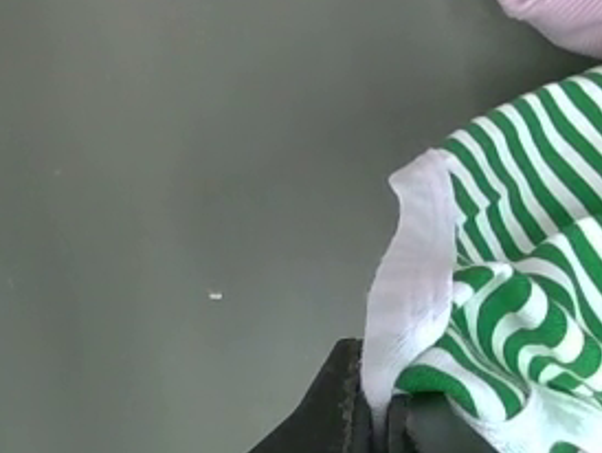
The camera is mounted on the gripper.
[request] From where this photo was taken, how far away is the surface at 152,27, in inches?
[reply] 11.3
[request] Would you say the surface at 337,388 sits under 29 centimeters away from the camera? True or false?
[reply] true
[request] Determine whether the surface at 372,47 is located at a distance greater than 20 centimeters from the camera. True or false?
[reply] true
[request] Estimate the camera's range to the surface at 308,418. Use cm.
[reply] 10.5
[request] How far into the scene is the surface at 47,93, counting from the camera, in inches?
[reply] 11.4
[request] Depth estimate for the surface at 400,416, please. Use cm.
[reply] 10.5
